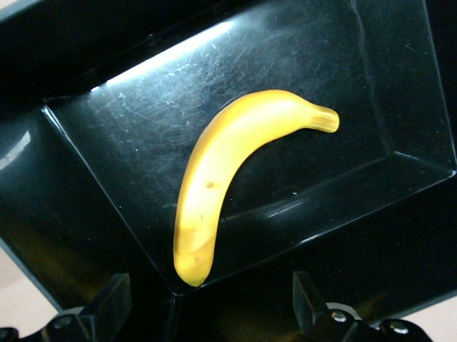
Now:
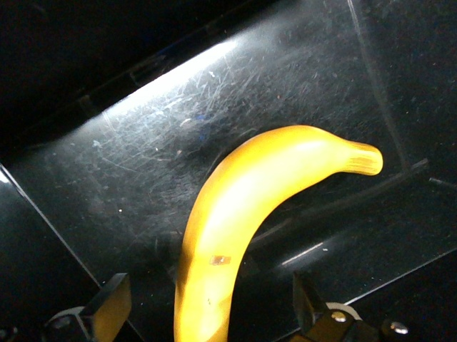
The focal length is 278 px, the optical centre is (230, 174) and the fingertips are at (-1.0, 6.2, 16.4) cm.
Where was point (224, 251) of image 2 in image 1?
[215, 179]
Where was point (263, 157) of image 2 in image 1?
[247, 110]
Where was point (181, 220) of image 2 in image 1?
[183, 160]
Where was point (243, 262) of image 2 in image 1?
[229, 196]
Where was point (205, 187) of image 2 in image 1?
[203, 134]
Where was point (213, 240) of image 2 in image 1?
[207, 168]
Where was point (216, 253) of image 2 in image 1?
[209, 180]
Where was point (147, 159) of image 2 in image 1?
[160, 110]
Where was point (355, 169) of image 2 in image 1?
[317, 126]
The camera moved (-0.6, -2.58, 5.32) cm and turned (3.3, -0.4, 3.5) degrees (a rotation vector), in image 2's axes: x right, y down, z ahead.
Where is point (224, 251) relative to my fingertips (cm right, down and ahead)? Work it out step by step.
Same point in image 1: (215, 179)
Lens distortion: small
With the camera's turn undone = (215, 179) rotated by (-3.3, 0.4, -3.5) degrees = (218, 196)
Parallax in y = 196 - 251 = -55 px
Pixels from centre = 196 - 174 = 22 px
Depth = (focal length * move down - pixels from centre * move ahead) / parallax = (278 * (-2.58) - 22 * 5.32) / (-55) = (-717.24 - 117.04) / (-55) = -834.28 / (-55) = 15.2 cm
Right of the camera = (x - centre x) * depth / focal length = (224 - 230) * 15.2 / 278 = -0.3 cm
Down from the camera = (y - centre y) * depth / focal length = (251 - 174) * 15.2 / 278 = 4.2 cm
From the fingertips = (right, down, depth) - fingertips = (-0.3, 4.2, 15.2) - (-1.0, 6.2, 16.4) = (0.7, -2.0, -1.2) cm
Is that point where the fingertips would close? no
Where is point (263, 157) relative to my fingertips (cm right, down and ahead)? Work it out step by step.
Same point in image 1: (247, 110)
Lens distortion: small
With the camera's turn undone = (247, 110) rotated by (-3.3, 0.4, -3.5) degrees = (245, 126)
Parallax in y = 126 - 157 = -31 px
Pixels from centre = 126 - 174 = -48 px
Depth = (focal length * move down - pixels from centre * move ahead) / parallax = (278 * (-2.58) - (-48) * 5.32) / (-31) = (-717.24 - (-255.36)) / (-31) = -461.88 / (-31) = 14.9 cm
Right of the camera = (x - centre x) * depth / focal length = (263 - 230) * 14.9 / 278 = 1.8 cm
Down from the camera = (y - centre y) * depth / focal length = (157 - 174) * 14.9 / 278 = -0.9 cm
From the fingertips = (right, down, depth) - fingertips = (1.8, -0.9, 14.9) - (-1.0, 6.2, 16.4) = (2.8, -7.1, -1.5) cm
Is that point where the fingertips would close? no
